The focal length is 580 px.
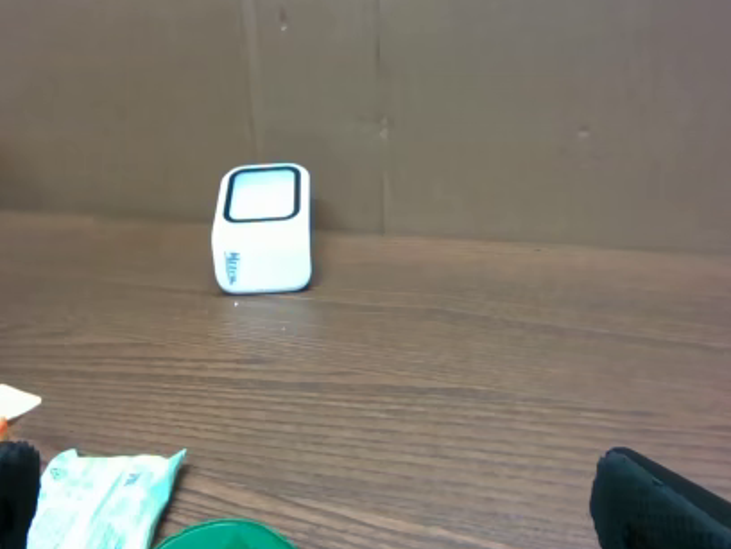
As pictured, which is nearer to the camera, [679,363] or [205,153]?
[679,363]

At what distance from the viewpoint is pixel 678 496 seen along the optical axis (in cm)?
7.9

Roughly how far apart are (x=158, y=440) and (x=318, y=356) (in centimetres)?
13.2

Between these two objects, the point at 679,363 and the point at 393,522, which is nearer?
the point at 393,522

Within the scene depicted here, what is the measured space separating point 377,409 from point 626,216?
1.126 feet

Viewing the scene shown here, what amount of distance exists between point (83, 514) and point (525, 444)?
25.0 centimetres

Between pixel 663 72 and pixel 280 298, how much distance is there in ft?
1.27

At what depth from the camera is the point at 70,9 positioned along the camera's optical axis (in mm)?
648

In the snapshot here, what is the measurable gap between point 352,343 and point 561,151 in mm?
285

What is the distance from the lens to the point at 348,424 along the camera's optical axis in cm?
37.7

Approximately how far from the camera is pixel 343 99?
60.4cm

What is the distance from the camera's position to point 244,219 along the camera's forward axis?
20.85 inches

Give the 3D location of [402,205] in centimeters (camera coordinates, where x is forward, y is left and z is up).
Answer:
(63.8, -3.9, 7.5)

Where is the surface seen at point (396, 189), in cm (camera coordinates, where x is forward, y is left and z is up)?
(63.2, -3.3, 9.2)

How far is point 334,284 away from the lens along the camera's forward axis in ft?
1.80

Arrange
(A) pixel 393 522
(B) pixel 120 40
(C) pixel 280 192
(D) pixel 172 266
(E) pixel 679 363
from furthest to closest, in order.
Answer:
(B) pixel 120 40
(D) pixel 172 266
(C) pixel 280 192
(E) pixel 679 363
(A) pixel 393 522

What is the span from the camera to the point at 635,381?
40.9cm

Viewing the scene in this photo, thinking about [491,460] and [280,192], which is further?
[280,192]

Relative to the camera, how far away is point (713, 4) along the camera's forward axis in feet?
1.60

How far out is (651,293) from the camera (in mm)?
513

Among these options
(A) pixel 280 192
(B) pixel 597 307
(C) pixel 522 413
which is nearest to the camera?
(C) pixel 522 413

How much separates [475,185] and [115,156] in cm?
45.4

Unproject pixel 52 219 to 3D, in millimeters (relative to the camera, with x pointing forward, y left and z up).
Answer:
(745, 420, 73)
